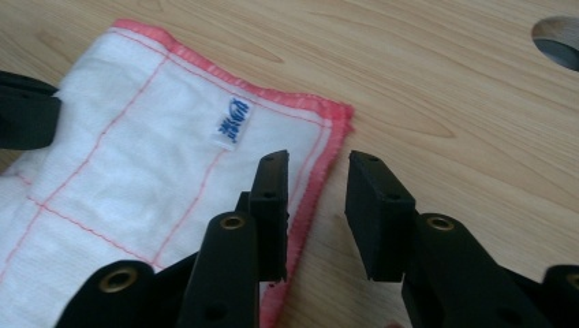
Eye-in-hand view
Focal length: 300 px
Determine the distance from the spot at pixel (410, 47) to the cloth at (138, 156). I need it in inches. 6.3
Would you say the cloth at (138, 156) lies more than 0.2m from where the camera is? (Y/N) N
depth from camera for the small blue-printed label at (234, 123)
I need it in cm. 14.3
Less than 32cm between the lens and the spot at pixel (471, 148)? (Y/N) Y
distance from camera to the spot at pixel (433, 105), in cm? 15.4
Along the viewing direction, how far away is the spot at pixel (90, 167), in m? 0.126
